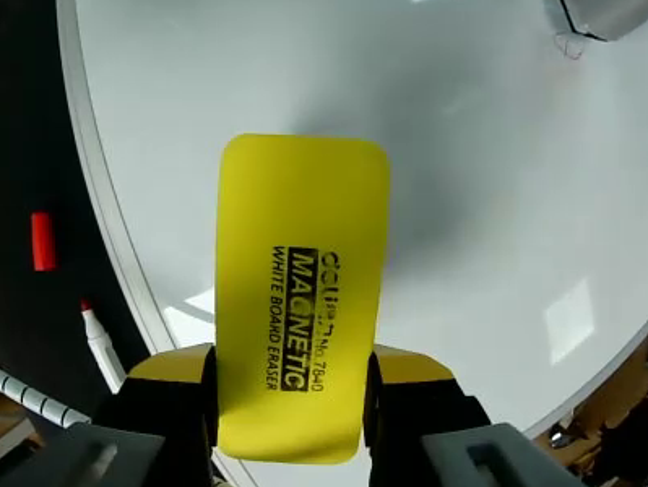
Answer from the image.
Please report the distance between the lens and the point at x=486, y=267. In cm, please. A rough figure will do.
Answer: 19 centimetres.
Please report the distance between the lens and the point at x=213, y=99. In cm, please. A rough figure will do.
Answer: 17 centimetres.
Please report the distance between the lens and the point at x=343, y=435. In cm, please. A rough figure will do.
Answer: 9 centimetres.
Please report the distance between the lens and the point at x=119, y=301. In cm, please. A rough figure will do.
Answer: 18 centimetres.
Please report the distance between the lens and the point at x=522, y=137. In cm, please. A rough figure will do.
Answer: 18 centimetres.
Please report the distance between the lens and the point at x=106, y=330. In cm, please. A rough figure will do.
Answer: 18 centimetres.
